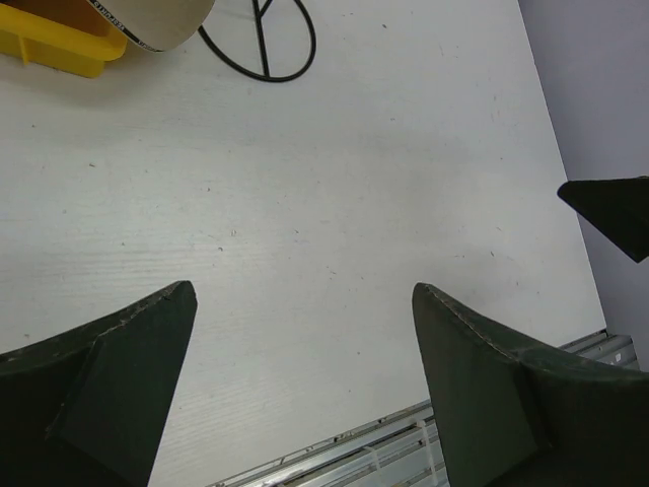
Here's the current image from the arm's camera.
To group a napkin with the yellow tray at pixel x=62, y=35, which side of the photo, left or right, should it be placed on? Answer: left
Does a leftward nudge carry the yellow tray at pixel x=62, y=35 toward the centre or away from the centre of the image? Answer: away from the centre
